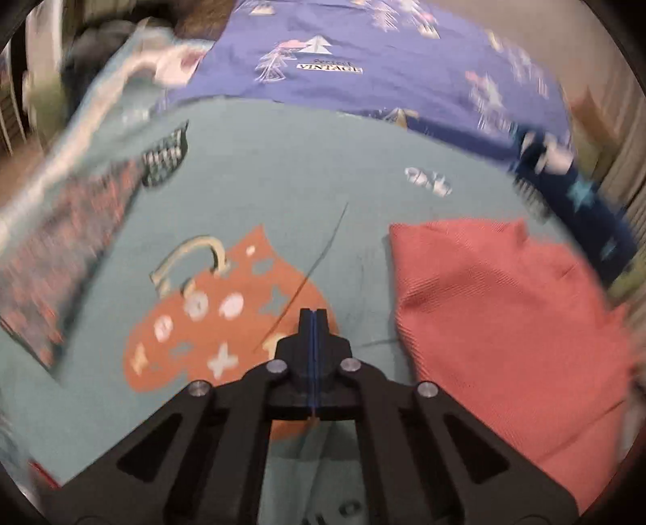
[INFO] line length the spot at pixel (x=122, y=379) to the spot at pixel (x=284, y=184) (inches): 8.0
[INFO] lens-to-spot at pixel (x=313, y=270) distance (inches): 5.8
[INFO] range to the spot at pixel (x=122, y=379) (inches): 4.7
[INFO] the spot at pixel (x=284, y=184) depth (from camera) (inches): 8.1
[INFO] distance camera to the spot at pixel (x=277, y=217) (inches): 7.2
